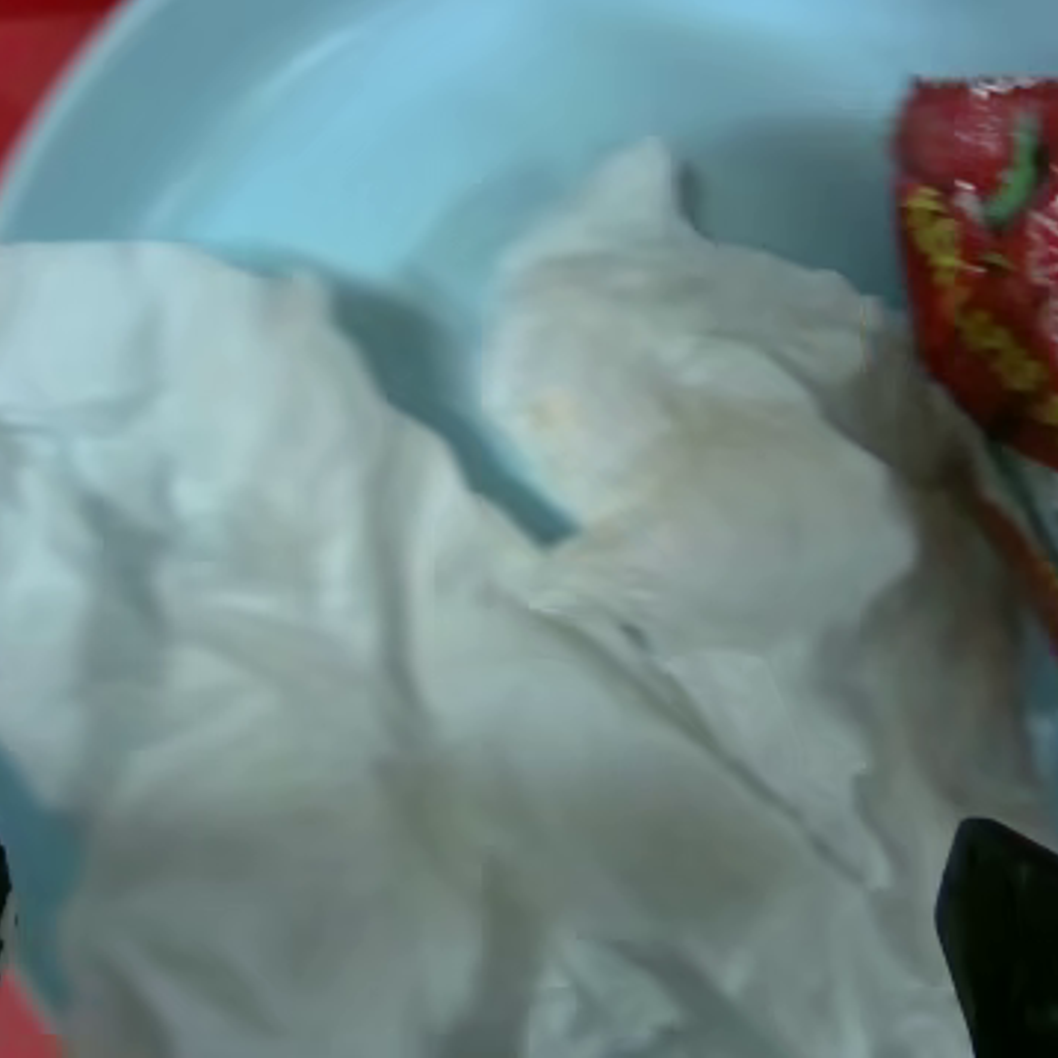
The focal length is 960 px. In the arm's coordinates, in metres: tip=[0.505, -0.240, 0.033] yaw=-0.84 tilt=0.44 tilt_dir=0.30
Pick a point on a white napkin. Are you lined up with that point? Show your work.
White napkin: pixel (512, 796)
Where the gripper would land: (428, 770)
Error right in the picture ≈ 0.012 m
Error up in the picture ≈ -0.004 m
Picture right, in the arm's axes = (cos(yaw), sin(yaw)) = (cos(-0.84), sin(-0.84)) = (0.667, -0.745)
Picture up, in the arm's axes = (-sin(yaw), cos(yaw)) = (0.745, 0.667)
Move = error right × picture right + error up × picture up = 0.012 × (0.667, -0.745) + (-0.004) × (0.745, 0.667) = (0.005, -0.012) m
Goal = tip + move = (0.505, -0.240) + (0.005, -0.012) = (0.510, -0.252) m
Distance to move = √(0.005² + (-0.012)²) = 0.013 m
Lined up (within 0.02 m)? 0.013 < 0.02, so yes
